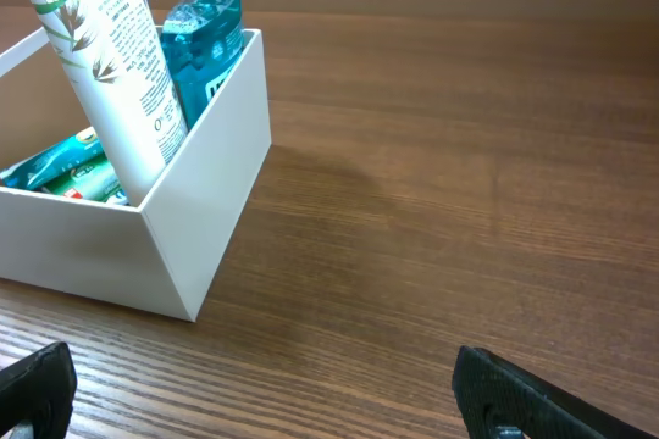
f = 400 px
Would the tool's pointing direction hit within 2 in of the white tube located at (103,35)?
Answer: no
